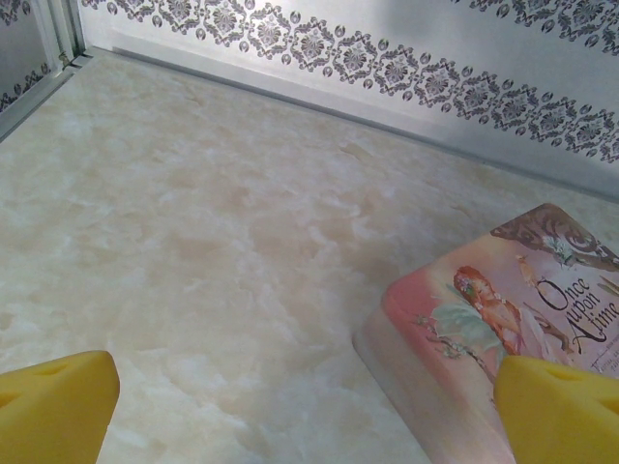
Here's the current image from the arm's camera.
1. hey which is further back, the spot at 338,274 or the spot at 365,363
the spot at 338,274
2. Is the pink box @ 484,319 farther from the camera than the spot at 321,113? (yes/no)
no
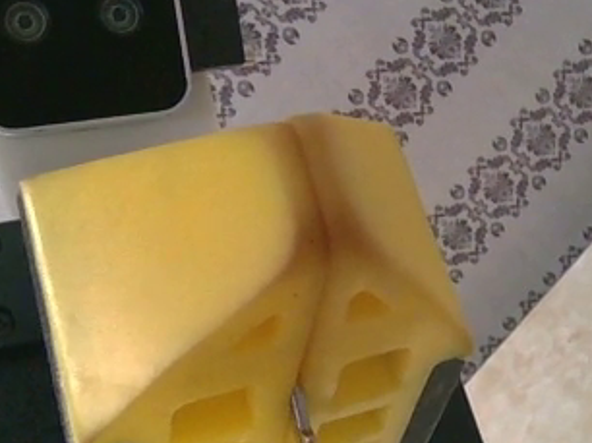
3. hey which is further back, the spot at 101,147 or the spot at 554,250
the spot at 554,250
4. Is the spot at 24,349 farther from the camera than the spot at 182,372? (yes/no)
yes
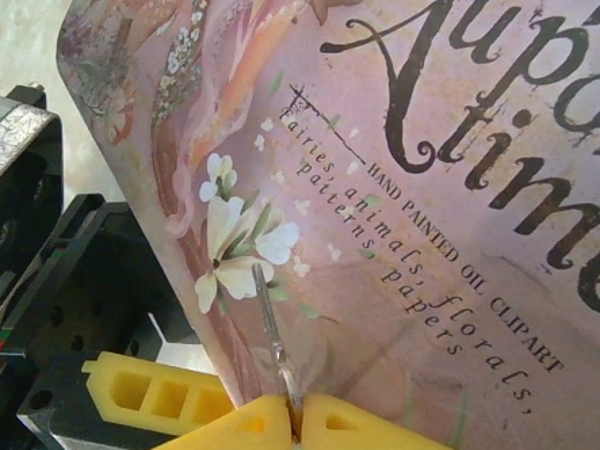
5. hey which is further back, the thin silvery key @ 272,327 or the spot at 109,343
the spot at 109,343
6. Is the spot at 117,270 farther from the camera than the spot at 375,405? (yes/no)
yes
